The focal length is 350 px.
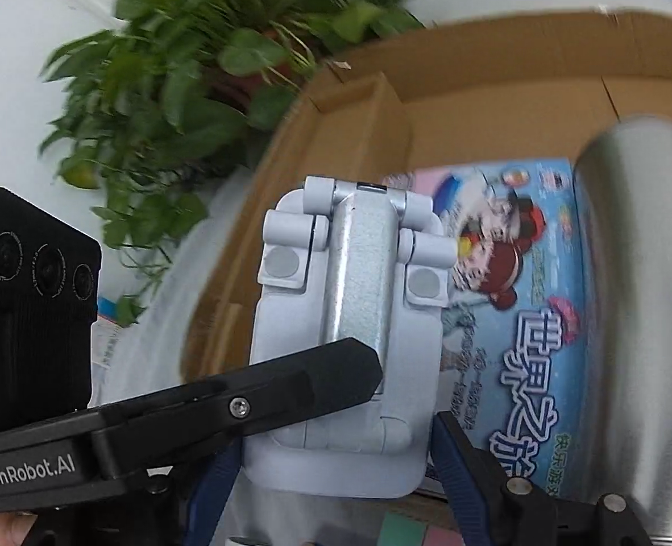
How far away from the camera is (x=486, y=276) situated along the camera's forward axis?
0.527ft

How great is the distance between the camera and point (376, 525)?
154 mm

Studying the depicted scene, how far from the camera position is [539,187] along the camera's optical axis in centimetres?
16.5

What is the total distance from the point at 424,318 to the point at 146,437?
0.303 ft

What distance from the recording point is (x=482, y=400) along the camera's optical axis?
133 mm

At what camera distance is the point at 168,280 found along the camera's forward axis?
429 mm

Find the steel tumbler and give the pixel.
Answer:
(664, 338)

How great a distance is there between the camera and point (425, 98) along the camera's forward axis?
1.033 ft

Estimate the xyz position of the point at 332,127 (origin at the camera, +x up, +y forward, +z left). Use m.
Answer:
(0.121, 0.272, 0.003)

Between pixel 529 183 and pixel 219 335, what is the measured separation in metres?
0.196

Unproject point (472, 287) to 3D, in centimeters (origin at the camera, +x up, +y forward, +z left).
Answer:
(-0.6, 16.2, -6.6)

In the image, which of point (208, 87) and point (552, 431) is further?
point (208, 87)

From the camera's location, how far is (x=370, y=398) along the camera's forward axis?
0.100 metres

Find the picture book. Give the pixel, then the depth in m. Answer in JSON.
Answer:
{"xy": [516, 327], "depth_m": 0.140}

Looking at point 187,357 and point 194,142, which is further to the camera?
point 194,142

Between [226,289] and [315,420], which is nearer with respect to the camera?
[315,420]

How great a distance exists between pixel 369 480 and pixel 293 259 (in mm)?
80

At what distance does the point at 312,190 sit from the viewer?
0.118 meters

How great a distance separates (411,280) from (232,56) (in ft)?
0.874
